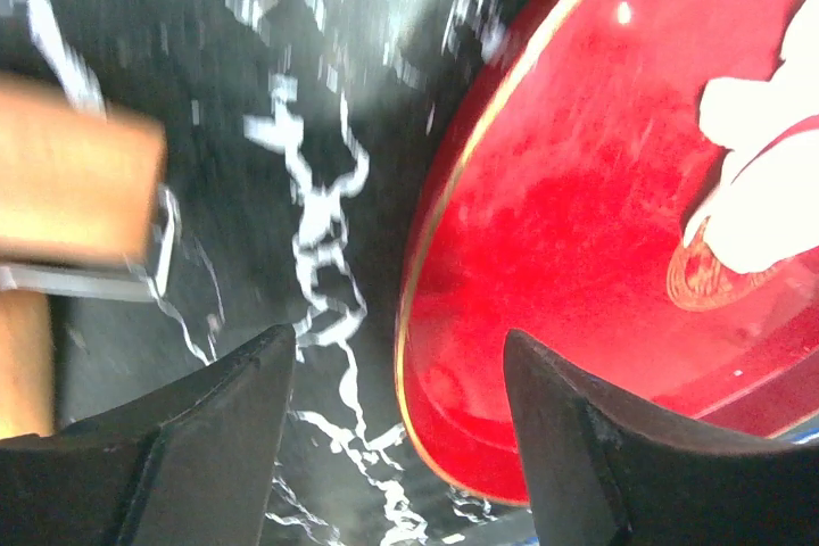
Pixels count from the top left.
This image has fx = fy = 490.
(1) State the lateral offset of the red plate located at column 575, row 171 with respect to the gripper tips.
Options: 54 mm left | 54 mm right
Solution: 54 mm right
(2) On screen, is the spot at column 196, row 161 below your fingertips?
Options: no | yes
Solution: no
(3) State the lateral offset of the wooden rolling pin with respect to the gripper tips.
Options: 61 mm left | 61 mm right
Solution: 61 mm left
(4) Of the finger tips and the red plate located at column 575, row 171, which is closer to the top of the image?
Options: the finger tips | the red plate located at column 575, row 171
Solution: the red plate located at column 575, row 171
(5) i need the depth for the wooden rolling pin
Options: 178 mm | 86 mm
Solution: 86 mm
